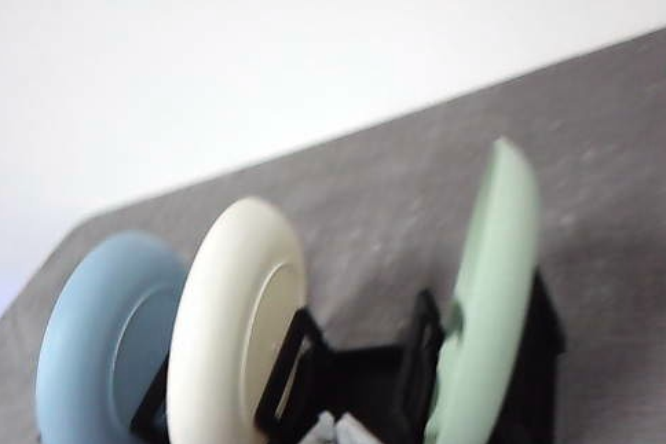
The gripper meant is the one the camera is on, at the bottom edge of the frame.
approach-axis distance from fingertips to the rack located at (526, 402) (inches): 6.7
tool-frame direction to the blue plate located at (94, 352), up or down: down
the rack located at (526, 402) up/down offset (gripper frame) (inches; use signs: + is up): -3.4
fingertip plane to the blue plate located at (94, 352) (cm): 27.2
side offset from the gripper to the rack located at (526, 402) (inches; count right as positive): 3.9
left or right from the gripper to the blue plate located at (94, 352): left
